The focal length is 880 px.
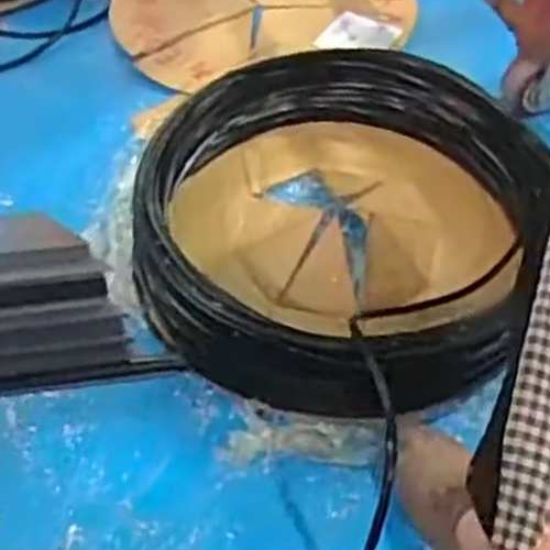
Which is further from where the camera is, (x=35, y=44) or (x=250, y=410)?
(x=35, y=44)

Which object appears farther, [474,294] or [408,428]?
[474,294]

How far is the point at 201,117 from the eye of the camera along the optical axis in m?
1.059

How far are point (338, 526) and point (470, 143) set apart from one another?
49.1cm

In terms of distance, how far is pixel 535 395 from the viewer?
53.5cm

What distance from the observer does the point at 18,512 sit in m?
0.844

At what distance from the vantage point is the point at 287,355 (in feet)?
2.718

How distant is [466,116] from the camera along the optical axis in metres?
1.054

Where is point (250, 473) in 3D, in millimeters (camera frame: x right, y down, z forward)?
(-24, 187, 855)

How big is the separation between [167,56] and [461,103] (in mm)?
445

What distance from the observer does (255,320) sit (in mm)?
837

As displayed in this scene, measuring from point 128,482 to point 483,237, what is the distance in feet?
1.581

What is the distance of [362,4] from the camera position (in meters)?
1.324

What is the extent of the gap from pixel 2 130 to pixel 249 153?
35.3cm

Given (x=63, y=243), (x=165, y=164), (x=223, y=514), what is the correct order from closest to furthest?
1. (x=63, y=243)
2. (x=223, y=514)
3. (x=165, y=164)

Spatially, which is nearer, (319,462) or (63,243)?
(63,243)

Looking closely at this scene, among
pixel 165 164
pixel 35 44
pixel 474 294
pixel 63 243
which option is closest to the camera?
pixel 63 243

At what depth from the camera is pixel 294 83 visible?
1098mm

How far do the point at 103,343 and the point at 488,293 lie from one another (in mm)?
626

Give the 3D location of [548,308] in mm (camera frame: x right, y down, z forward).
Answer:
(161, 19, 526)

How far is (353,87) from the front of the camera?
1.117m

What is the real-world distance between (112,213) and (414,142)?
0.400 metres

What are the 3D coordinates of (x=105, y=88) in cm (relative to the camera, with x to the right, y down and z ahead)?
(-23.6, -25.9, 119.8)
